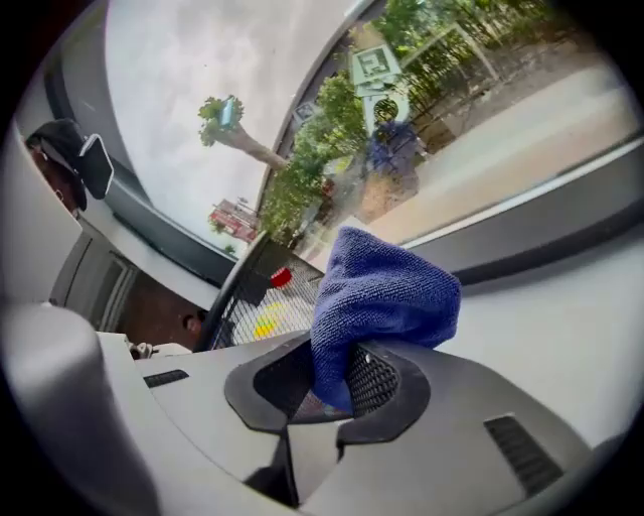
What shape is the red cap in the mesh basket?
It is round, like a short cylinder.
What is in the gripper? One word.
Cloth
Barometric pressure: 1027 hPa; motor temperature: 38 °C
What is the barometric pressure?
1027 hPa
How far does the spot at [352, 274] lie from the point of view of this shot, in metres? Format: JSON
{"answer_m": 0.09}
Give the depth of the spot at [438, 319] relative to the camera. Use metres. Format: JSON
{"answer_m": 0.08}
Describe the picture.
A fisheye view shows a gripper at a white surface beside a large window, with a mesh basket nearby and greenery outside.
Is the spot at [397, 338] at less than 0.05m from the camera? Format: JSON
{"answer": false}
